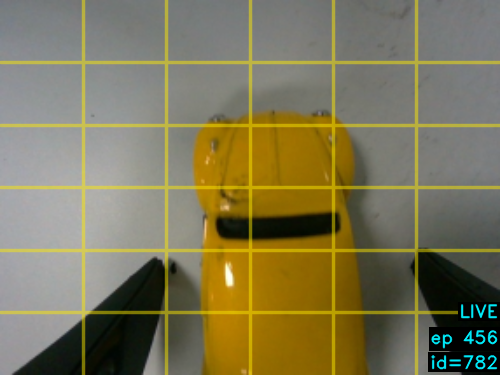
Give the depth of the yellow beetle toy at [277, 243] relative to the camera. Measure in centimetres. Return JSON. {"answer_cm": 7.7}
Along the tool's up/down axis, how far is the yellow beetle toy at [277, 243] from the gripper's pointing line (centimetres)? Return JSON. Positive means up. {"up_cm": 2.0}
